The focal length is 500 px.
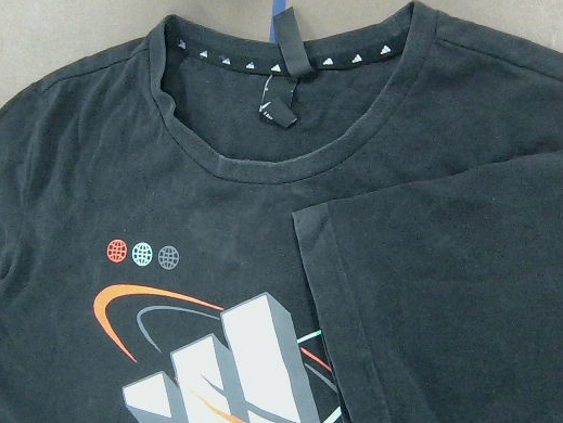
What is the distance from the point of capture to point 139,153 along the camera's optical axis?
0.387m

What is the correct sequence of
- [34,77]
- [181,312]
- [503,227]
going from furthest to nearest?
1. [34,77]
2. [181,312]
3. [503,227]

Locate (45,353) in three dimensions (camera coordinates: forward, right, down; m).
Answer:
(0.396, -0.191, 0.115)

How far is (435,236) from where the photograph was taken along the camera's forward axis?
311mm

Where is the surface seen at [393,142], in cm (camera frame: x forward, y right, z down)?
(32.7, 7.2, -4.4)

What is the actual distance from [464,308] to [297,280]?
105 mm

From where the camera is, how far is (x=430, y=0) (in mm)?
333

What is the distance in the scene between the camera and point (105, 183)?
1.295ft

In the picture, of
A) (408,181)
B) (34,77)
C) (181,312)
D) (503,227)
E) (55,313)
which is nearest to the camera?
(503,227)

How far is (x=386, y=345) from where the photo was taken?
12.09 inches

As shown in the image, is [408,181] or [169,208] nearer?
[408,181]

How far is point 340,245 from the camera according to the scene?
327 millimetres

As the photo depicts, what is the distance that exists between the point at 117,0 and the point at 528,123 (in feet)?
1.065

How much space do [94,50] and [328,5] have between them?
198 millimetres

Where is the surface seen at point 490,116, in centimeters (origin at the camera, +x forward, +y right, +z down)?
(31.1, 12.7, -5.7)

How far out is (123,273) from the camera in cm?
38.2

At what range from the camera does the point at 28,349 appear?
1.315ft

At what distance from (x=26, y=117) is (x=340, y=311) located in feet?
1.014

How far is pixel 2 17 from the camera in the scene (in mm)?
450

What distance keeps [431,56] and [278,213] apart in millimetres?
139

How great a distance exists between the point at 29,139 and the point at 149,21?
142 millimetres

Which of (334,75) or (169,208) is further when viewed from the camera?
(169,208)

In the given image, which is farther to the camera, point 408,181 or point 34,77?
point 34,77
